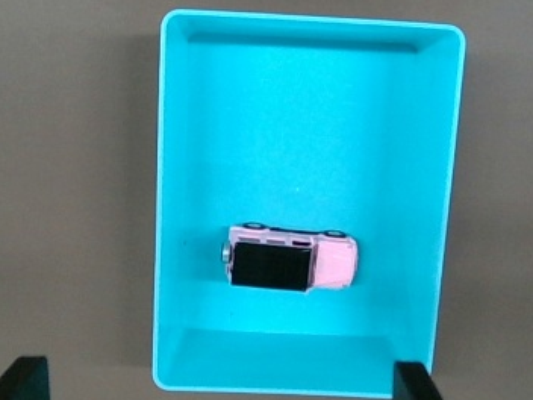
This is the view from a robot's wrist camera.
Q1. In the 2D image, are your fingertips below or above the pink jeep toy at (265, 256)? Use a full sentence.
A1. The fingertips appear below the pink jeep toy at (265, 256) in the 2D image.

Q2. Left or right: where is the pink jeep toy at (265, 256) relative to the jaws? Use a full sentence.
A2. Horizontally, the pink jeep toy at (265, 256) is offset from the gripper to the right.

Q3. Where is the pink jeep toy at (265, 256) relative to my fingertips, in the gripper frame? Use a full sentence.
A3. Measured from the fingertips in gripper coordinates, the pink jeep toy at (265, 256) lies 0.016 m right, 0.070 m down and 0.363 m forward.

